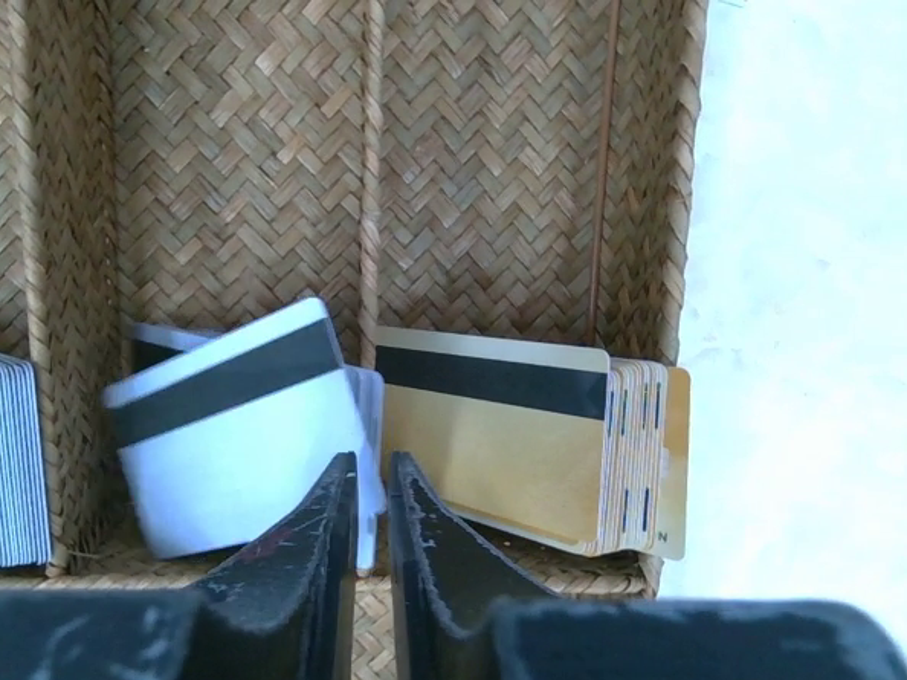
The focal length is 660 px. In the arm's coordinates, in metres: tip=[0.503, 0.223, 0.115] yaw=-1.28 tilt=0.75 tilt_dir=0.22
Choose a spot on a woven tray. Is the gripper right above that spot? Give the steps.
Woven tray: pixel (87, 164)
Going straight down, the gripper lands at: (371, 448)
Error right in the image ≈ -0.076 m
Error up in the image ≈ 0.072 m
Image right, in the arm's axes = (cos(yaw), sin(yaw)) = (cos(-1.28), sin(-1.28)) = (0.287, -0.958)
Image up, in the arm's axes = (-sin(yaw), cos(yaw)) = (0.958, 0.287)
Move = error right × image right + error up × image up = -0.076 × (0.287, -0.958) + 0.072 × (0.958, 0.287) = (0.047, 0.093) m
New position = tip + move = (0.503, 0.223) + (0.047, 0.093) = (0.550, 0.316) m
Length of the move = √(0.047² + 0.093²) = 0.104 m
Lined up (within 0.02 m)? 0.104 ≥ 0.02, so no
